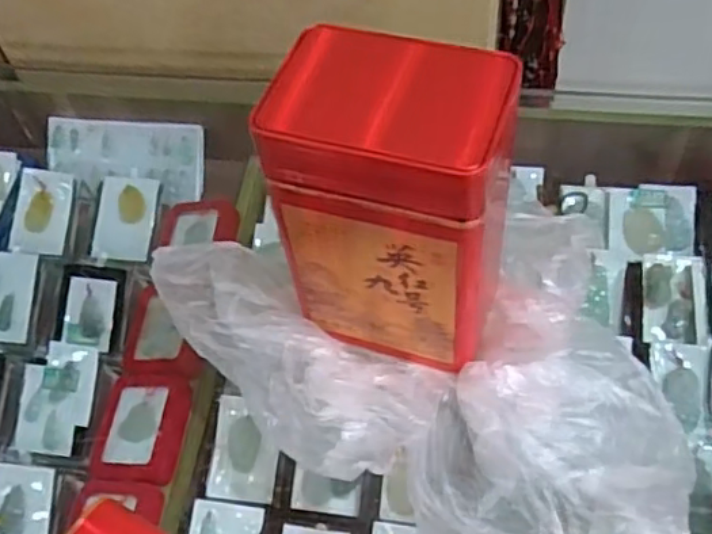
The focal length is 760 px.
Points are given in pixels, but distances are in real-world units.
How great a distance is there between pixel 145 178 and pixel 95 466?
0.877 feet

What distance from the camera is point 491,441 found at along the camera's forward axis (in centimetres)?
47.9

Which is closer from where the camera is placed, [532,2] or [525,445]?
[525,445]

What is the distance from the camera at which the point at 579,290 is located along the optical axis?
1.770 feet

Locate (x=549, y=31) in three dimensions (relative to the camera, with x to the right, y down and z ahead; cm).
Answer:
(26.6, -32.3, 103.0)

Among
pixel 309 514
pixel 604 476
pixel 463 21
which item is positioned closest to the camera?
pixel 604 476

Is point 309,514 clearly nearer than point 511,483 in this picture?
No

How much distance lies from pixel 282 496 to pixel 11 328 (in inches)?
11.29

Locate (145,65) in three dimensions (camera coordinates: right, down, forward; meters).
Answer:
(-0.291, -0.279, 1.058)

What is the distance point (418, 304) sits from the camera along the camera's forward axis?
0.46 meters

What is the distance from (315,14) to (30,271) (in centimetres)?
44.0

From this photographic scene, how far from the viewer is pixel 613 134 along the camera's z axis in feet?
2.30

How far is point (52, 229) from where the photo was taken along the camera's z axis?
2.388 ft

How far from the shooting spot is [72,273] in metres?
0.68

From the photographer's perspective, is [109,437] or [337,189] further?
[109,437]

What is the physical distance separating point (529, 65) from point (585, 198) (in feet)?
1.41

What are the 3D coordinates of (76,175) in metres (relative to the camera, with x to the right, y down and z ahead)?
(-0.276, -0.091, 0.758)

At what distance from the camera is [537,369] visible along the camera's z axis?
47.9 cm

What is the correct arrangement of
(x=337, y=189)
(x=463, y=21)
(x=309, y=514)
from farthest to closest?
(x=463, y=21) → (x=309, y=514) → (x=337, y=189)

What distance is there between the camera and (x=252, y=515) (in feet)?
1.89

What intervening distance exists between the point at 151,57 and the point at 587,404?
802 mm

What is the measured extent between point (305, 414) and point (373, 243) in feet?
0.41

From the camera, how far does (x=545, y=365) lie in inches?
18.92
